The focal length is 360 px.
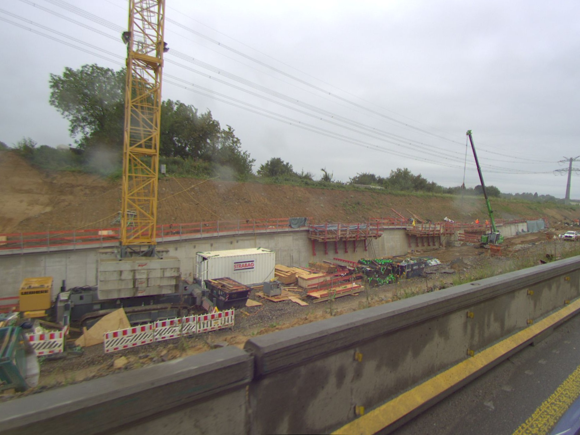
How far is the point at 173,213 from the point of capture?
127 feet

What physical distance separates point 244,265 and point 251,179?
2387 cm

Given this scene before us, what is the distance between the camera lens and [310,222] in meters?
46.8

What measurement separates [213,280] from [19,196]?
3200 cm

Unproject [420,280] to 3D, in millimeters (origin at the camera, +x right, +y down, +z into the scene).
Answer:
(11803, 5505, 31980)

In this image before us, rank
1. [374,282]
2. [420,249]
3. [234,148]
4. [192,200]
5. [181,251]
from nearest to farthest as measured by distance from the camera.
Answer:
[374,282] → [181,251] → [192,200] → [420,249] → [234,148]

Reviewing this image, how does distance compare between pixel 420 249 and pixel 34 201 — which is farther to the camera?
pixel 420 249

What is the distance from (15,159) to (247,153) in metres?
32.9

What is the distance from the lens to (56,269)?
28235 millimetres

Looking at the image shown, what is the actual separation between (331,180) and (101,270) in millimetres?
55806

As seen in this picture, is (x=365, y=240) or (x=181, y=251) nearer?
(x=181, y=251)

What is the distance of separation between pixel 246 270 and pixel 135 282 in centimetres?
1065

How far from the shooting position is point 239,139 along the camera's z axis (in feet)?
200

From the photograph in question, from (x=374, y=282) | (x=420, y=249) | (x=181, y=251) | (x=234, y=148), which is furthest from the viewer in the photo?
(x=234, y=148)

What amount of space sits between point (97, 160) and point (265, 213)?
2595 centimetres

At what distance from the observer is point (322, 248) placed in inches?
1715

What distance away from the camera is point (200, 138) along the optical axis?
192 feet

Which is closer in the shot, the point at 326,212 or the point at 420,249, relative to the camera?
the point at 326,212

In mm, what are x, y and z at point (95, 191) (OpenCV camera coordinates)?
(-23356, -2956, 44446)

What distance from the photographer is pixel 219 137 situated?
57.9 m

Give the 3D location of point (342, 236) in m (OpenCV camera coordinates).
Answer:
(6.33, 2.19, 43.37)

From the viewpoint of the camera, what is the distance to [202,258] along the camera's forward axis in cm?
2835

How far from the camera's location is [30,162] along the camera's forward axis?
47.3 m
